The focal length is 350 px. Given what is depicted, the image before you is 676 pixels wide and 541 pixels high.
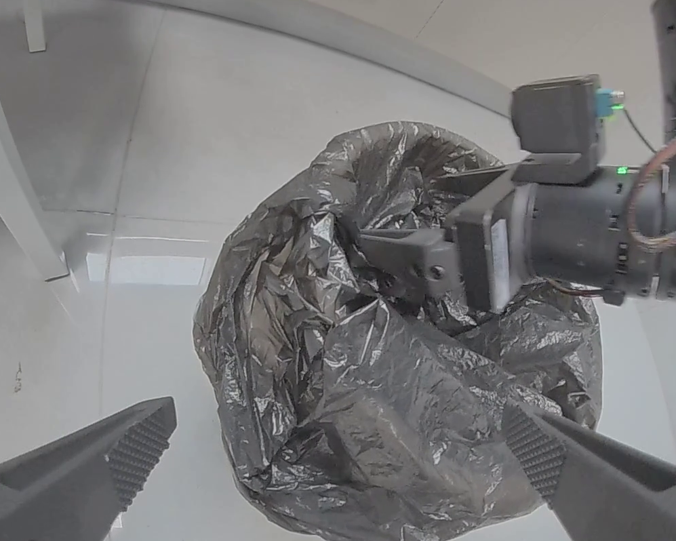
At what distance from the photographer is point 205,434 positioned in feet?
1.007

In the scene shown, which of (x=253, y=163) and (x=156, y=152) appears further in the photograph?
(x=253, y=163)

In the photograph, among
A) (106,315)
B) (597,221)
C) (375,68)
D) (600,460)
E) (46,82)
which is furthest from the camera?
(375,68)

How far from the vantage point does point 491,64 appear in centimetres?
69.1

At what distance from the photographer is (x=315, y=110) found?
0.563m

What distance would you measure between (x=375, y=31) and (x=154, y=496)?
2.676ft

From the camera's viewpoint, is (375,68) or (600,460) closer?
(600,460)

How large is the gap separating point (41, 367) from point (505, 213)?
380 mm

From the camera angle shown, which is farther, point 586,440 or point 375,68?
point 375,68

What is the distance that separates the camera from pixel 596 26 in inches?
22.84

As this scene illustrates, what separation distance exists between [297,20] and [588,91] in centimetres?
67.5

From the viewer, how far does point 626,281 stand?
0.406 feet

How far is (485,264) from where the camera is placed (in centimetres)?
14.2

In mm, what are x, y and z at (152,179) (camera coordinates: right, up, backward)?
(-225, 107, -383)

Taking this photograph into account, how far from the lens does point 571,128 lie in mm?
119

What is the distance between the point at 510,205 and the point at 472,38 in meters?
0.699

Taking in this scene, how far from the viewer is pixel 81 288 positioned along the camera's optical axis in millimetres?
302

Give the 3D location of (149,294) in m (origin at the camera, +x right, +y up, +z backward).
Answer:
(-0.193, -0.027, -0.334)

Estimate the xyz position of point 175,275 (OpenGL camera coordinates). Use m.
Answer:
(-0.174, -0.008, -0.354)

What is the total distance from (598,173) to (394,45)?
0.705 metres

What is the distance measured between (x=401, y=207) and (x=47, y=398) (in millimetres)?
346

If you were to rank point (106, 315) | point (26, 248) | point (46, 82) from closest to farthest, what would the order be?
point (26, 248) < point (106, 315) < point (46, 82)

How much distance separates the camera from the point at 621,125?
0.884 metres
